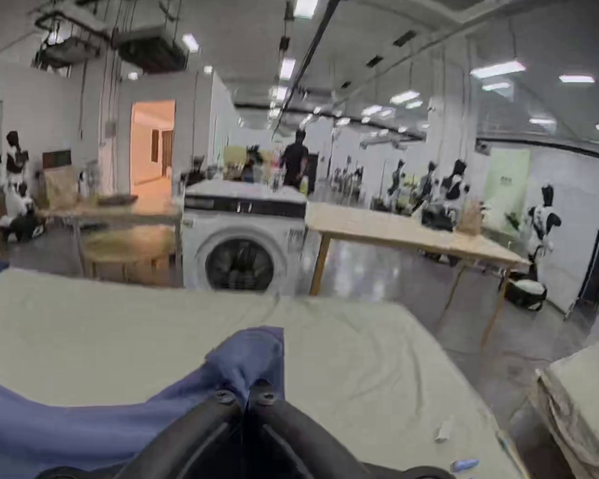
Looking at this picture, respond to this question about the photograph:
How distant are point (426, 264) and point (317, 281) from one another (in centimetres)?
279.6

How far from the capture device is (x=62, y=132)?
3.687m

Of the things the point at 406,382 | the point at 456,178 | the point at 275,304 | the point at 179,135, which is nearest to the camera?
the point at 406,382

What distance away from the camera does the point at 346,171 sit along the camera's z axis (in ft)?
25.535

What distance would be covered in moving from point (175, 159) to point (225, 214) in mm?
5293

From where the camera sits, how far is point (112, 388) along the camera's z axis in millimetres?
364

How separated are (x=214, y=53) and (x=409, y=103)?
19.794ft

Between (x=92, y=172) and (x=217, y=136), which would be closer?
(x=92, y=172)

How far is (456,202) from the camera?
11.665 ft

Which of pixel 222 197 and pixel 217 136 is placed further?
pixel 217 136

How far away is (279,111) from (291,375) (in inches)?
334.64

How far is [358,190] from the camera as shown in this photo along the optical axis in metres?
7.677

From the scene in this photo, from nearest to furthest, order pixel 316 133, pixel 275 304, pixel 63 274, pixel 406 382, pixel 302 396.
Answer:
pixel 302 396, pixel 406 382, pixel 275 304, pixel 63 274, pixel 316 133

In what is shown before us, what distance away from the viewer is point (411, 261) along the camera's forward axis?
11.720 feet

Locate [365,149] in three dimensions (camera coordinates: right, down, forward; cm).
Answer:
(204.2, -270.6, 756.6)

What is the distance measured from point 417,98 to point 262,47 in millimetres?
4870

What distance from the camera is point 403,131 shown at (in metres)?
7.377

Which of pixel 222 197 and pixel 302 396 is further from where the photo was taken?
pixel 222 197

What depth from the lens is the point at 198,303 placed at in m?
0.741

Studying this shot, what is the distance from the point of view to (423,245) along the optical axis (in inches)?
51.84

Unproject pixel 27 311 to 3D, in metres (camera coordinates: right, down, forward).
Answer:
(-0.808, 0.200, 0.462)

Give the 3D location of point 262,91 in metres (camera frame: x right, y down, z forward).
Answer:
(-0.948, -4.719, 7.466)

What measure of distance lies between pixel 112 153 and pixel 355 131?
6.731 m
